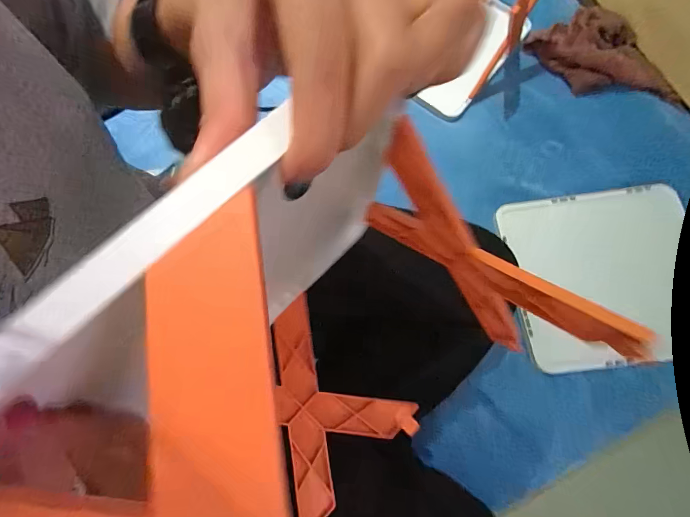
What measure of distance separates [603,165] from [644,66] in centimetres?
16.1

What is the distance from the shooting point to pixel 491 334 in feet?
0.894

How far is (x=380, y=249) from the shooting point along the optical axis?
37.0 centimetres

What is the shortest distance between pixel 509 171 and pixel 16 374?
57.6cm

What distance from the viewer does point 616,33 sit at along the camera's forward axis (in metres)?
0.522

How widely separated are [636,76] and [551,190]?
0.700ft

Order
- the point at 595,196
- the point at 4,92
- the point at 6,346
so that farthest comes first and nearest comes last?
1. the point at 595,196
2. the point at 4,92
3. the point at 6,346

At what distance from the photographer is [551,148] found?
53.1 centimetres

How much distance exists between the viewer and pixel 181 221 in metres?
0.097

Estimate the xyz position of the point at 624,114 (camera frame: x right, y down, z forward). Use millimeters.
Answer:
(421, -218, 523)

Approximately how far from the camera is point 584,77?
533 millimetres

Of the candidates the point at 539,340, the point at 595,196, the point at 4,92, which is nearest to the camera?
the point at 4,92

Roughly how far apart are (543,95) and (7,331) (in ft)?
2.188

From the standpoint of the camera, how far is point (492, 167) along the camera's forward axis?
526 mm

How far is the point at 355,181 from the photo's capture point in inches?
11.05

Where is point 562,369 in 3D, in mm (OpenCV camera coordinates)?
(277, 142, 442)

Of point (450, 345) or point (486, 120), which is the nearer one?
point (450, 345)

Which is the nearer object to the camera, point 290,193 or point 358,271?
point 290,193

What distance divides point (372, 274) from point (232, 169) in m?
0.286

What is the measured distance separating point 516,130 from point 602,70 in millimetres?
151

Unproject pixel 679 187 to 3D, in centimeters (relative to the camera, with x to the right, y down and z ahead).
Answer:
(47.4, -10.0, 49.1)

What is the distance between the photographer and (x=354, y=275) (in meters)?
0.377

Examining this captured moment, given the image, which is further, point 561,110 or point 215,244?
point 561,110
